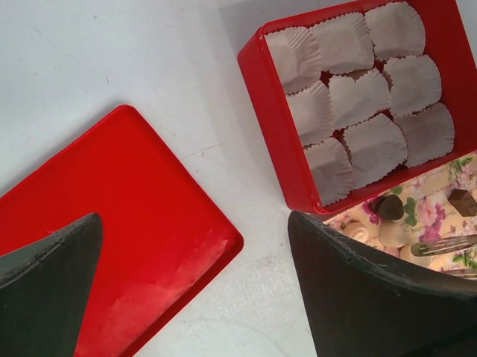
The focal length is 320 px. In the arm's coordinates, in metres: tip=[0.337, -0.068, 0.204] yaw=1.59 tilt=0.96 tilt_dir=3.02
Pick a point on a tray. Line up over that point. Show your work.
Tray: pixel (431, 221)
Where the gripper would land: (158, 207)
Offset right in the picture ≈ 0.354 m
Offset up in the picture ≈ -0.022 m
Picture right, in the arm's axes = (cos(yaw), sin(yaw)) = (cos(1.59), sin(1.59)) = (-0.019, 1.000)
Picture up, in the arm's axes = (-sin(yaw), cos(yaw)) = (-1.000, -0.019)
Move = offset right · picture right + offset up · picture up = 0.354 · (-0.019, 1.000) + (-0.022) · (-1.000, -0.019) = (0.015, 0.354) m
New position = tip + move = (0.337, -0.068) + (0.015, 0.354) = (0.352, 0.286) m
Length of the move = √(0.015² + 0.354²) = 0.354 m
Already lined up (within 0.02 m)? 0.354 ≥ 0.02, so no
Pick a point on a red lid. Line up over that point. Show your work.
Red lid: pixel (118, 176)
Where the gripper would land: (158, 207)
Offset right in the picture ≈ -0.042 m
Offset up in the picture ≈ 0.032 m
Picture right, in the arm's axes = (cos(yaw), sin(yaw)) = (cos(1.59), sin(1.59)) = (-0.019, 1.000)
Picture up, in the arm's axes = (-sin(yaw), cos(yaw)) = (-1.000, -0.019)
Move = offset right · picture right + offset up · picture up = -0.042 · (-0.019, 1.000) + 0.032 · (-1.000, -0.019) = (-0.031, -0.043) m
New position = tip + move = (0.337, -0.068) + (-0.031, -0.043) = (0.306, -0.111) m
Length of the move = √((-0.031)² + (-0.043)²) = 0.053 m
Already lined up (within 0.02 m)? 0.053 ≥ 0.02, so no
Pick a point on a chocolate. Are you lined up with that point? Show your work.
Chocolate: pixel (462, 201)
Where the gripper would land: (158, 207)
Offset right in the picture ≈ 0.388 m
Offset up in the picture ≈ 0.005 m
Picture right, in the arm's axes = (cos(yaw), sin(yaw)) = (cos(1.59), sin(1.59)) = (-0.019, 1.000)
Picture up, in the arm's axes = (-sin(yaw), cos(yaw)) = (-1.000, -0.019)
Move = offset right · picture right + offset up · picture up = 0.388 · (-0.019, 1.000) + 0.005 · (-1.000, -0.019) = (-0.012, 0.388) m
New position = tip + move = (0.337, -0.068) + (-0.012, 0.388) = (0.325, 0.320) m
Length of the move = √((-0.012)² + 0.388²) = 0.388 m
Lined up (within 0.02 m)? 0.388 ≥ 0.02, so no
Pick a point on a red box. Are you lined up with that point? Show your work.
Red box: pixel (447, 48)
Where the gripper would land: (158, 207)
Offset right in the picture ≈ 0.343 m
Offset up in the picture ≈ 0.188 m
Picture right, in the arm's axes = (cos(yaw), sin(yaw)) = (cos(1.59), sin(1.59)) = (-0.019, 1.000)
Picture up, in the arm's axes = (-sin(yaw), cos(yaw)) = (-1.000, -0.019)
Move = offset right · picture right + offset up · picture up = 0.343 · (-0.019, 1.000) + 0.188 · (-1.000, -0.019) = (-0.195, 0.339) m
New position = tip + move = (0.337, -0.068) + (-0.195, 0.339) = (0.142, 0.271) m
Length of the move = √((-0.195)² + 0.339²) = 0.391 m
Lined up (within 0.02 m)? 0.391 ≥ 0.02, so no
